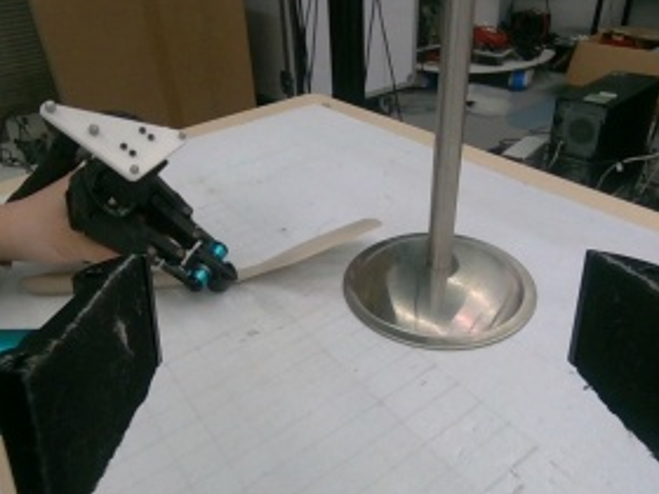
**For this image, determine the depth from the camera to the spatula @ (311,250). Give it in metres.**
0.422

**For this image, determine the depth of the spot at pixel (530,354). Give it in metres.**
0.340

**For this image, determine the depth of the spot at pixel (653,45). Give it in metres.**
2.636

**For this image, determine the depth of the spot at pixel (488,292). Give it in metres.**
0.387

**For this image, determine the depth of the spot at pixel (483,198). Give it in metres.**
0.524

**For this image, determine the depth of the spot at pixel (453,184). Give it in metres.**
0.357

